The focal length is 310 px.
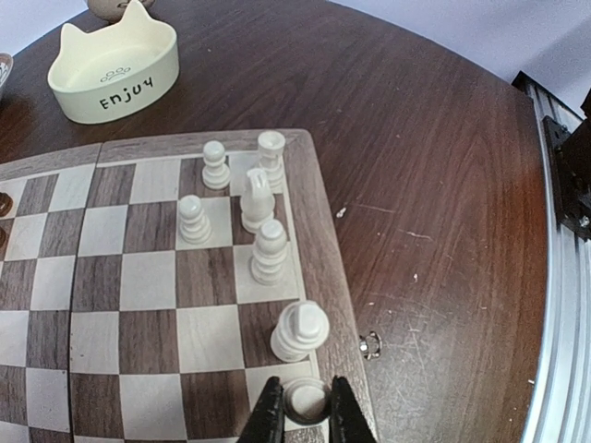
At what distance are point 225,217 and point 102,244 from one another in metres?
0.070

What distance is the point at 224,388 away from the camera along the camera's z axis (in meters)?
0.122

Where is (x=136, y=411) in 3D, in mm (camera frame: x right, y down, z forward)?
(-75, 80, 109)

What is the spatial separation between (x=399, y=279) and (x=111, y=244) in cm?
16.9

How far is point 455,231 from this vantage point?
0.693ft

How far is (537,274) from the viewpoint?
20.4 centimetres

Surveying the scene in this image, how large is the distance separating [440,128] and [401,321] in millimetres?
194

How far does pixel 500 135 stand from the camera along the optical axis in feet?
0.938

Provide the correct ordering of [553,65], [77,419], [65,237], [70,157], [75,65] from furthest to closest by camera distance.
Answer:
[553,65], [75,65], [70,157], [65,237], [77,419]

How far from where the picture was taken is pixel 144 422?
10.7 centimetres

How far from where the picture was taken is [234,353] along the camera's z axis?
0.130 m

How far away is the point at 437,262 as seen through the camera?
0.196 meters

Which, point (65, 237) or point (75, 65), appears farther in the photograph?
point (75, 65)

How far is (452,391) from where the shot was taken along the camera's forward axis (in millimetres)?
155

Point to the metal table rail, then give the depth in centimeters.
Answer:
(563,277), 20.7 centimeters

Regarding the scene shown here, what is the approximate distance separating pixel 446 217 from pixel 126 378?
0.227 metres

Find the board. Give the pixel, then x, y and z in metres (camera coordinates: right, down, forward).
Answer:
[139,277], at (-0.081, 0.023, 0.139)

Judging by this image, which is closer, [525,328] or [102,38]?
[525,328]

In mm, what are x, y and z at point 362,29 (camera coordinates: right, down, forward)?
(79, -270, 355)
